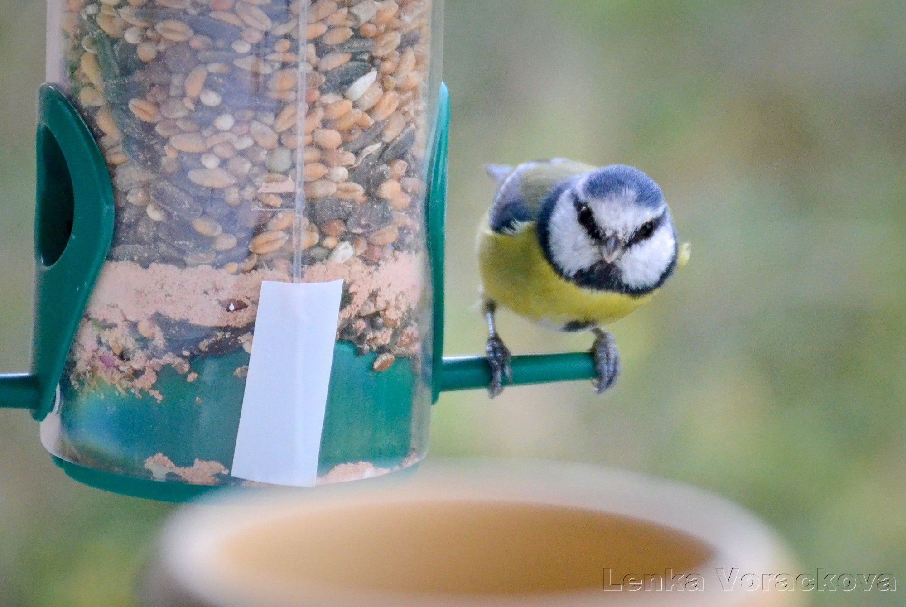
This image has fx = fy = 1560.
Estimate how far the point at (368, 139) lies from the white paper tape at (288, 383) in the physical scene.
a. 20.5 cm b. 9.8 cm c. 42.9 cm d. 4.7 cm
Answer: d
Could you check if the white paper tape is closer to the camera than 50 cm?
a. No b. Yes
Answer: b
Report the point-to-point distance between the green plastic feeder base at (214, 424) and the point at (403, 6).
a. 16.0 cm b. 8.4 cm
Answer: b
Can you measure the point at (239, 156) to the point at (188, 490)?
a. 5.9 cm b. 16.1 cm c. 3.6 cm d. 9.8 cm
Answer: a
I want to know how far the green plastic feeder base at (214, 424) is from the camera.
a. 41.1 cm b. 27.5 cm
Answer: b
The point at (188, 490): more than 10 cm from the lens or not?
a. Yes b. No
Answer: a
